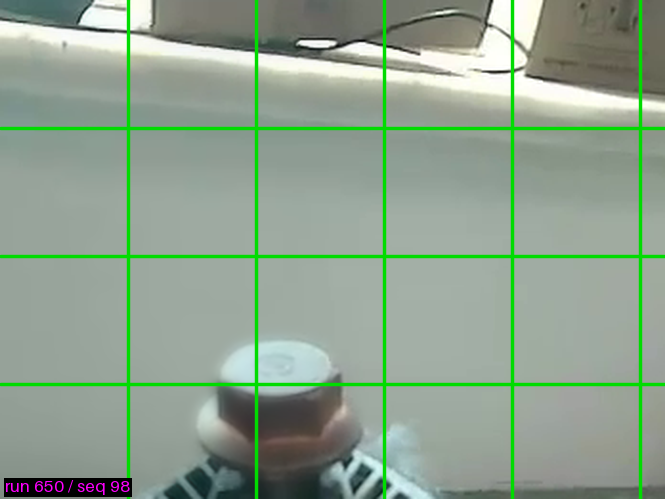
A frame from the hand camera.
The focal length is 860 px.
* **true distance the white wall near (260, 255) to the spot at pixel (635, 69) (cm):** 25.5
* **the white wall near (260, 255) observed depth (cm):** 49.6
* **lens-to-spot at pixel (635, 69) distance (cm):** 54.5
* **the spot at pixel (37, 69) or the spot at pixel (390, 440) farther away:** spot at pixel (390, 440)
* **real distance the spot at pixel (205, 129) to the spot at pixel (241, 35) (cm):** 5.2
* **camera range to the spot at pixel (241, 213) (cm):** 48.6
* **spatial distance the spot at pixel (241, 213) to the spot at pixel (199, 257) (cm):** 3.5
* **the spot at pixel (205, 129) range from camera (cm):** 46.7
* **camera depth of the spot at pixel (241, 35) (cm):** 46.4
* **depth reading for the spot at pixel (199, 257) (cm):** 48.6
